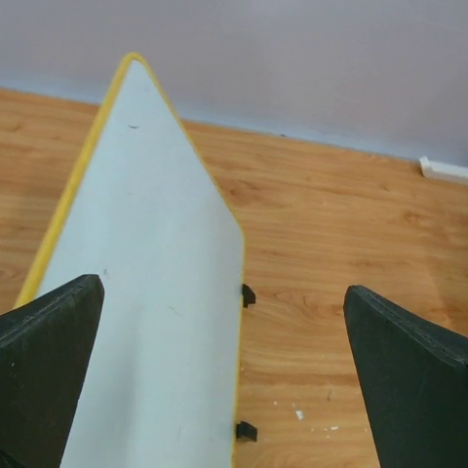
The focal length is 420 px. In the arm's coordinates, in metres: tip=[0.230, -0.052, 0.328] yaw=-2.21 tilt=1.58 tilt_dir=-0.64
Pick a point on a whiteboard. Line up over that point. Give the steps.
Whiteboard: at (145, 231)
Spot straight below the gripper: (161, 437)
Offset right in the picture ≈ -0.034 m
Offset up in the picture ≈ 0.132 m
Picture right, in the arm's axes = (cos(yaw), sin(yaw)) = (cos(-2.21), sin(-2.21)) = (-0.597, -0.803)
Picture up, in the arm's axes = (-sin(yaw), cos(yaw)) = (0.803, -0.597)
Move = offset right × picture right + offset up × picture up = -0.034 × (-0.597, -0.803) + 0.132 × (0.803, -0.597) = (0.126, -0.052) m
New position = tip + move = (0.230, -0.052) + (0.126, -0.052) = (0.356, -0.104) m
Length of the move = √(0.126² + (-0.052)²) = 0.136 m
Already lined up (within 0.02 m)? 0.136 ≥ 0.02, so no
